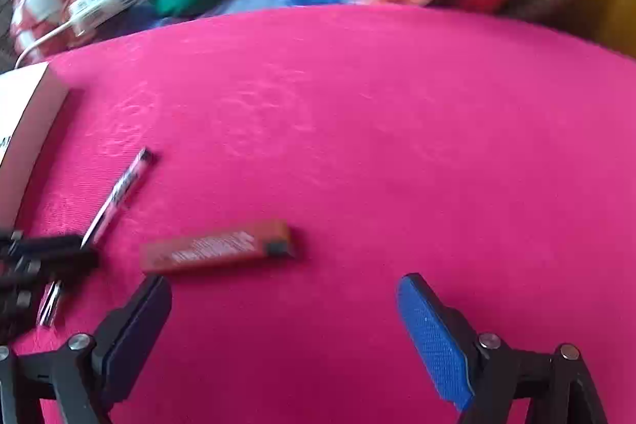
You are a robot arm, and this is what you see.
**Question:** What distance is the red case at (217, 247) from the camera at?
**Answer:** 148 millimeters from the camera.

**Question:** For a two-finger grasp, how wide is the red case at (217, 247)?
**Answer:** Probably around 17 millimeters.

